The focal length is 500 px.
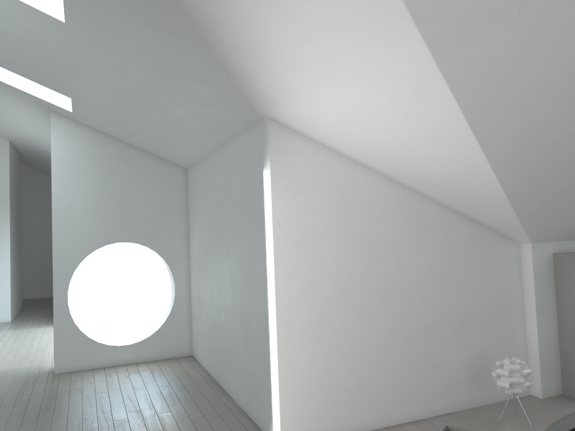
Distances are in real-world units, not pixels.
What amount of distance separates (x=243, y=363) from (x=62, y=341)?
295 centimetres

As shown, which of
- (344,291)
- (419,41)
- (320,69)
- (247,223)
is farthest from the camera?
(247,223)

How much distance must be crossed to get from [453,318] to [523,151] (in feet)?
6.02

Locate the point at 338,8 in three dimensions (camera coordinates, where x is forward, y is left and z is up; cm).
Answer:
(233, -24, 90)

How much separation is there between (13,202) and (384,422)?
994cm

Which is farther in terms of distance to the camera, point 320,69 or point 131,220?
point 131,220

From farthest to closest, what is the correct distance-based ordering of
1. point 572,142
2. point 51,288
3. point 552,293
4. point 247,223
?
point 51,288 > point 552,293 > point 247,223 > point 572,142

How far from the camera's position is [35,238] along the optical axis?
14.3m

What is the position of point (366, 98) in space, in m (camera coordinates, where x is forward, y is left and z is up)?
(3.10, -0.49, 0.64)

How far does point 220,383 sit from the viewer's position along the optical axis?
218 inches

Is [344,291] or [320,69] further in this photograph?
[344,291]

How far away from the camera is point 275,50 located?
9.55ft

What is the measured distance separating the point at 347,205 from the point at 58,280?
417 centimetres

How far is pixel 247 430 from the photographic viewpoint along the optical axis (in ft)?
14.0

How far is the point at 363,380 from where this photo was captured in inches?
164

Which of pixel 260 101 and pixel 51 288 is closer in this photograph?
pixel 260 101

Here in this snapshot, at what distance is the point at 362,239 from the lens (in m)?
4.25

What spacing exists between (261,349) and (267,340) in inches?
7.3

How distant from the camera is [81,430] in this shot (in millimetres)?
4416

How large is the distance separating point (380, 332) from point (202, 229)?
111 inches

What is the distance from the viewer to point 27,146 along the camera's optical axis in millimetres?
10597

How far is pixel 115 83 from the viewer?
4521 millimetres

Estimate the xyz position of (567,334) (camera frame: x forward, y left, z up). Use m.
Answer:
(4.77, -2.68, -1.29)
